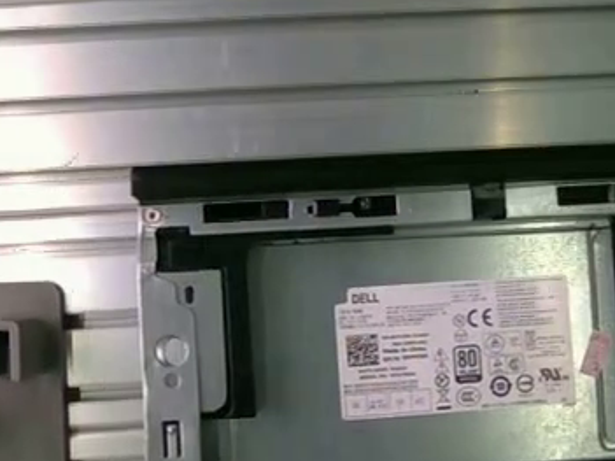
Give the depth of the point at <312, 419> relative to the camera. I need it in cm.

22.1cm.

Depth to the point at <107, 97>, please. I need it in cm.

38.1cm.

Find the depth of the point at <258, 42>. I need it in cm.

39.1cm.

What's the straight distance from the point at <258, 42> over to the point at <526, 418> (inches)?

9.9in.

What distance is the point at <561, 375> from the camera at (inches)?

9.1in.

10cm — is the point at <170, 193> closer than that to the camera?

No.

